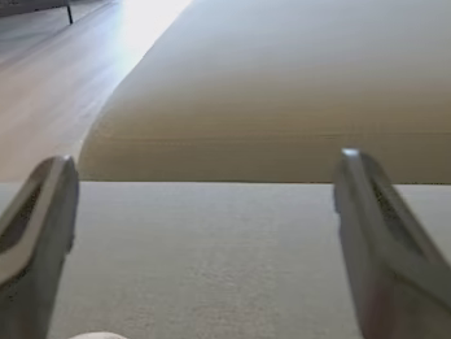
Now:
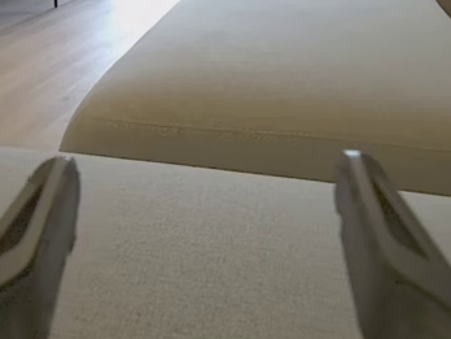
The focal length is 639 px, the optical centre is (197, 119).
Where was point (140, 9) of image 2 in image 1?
[153, 16]
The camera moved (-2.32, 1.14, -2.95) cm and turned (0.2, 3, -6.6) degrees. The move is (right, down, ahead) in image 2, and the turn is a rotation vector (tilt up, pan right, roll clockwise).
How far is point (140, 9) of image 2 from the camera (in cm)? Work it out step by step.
In image 1: (153, 16)
Lens distortion: small
Corrected for the turn = (153, 16) rotated by (-0.2, -3, 6.6) degrees = (131, 12)
Parallax in x = 131 - 140 = -9 px, too small to triangulate
Estimated depth: about 273.2 cm
